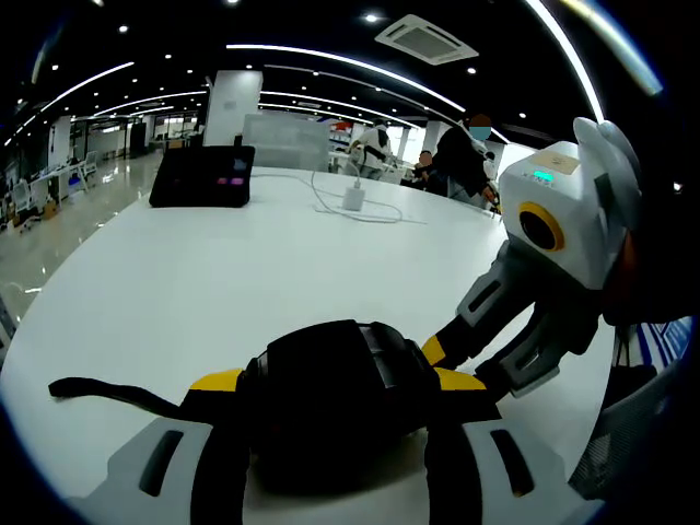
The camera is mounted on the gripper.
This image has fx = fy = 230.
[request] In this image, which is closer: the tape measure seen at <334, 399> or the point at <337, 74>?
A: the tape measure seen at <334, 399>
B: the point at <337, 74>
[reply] A
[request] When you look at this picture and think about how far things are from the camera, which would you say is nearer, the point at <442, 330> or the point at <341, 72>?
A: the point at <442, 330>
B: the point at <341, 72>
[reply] A
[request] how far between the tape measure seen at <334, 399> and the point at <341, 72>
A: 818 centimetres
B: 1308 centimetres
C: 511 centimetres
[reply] C
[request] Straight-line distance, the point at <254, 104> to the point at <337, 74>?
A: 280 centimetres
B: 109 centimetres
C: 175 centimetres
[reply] C
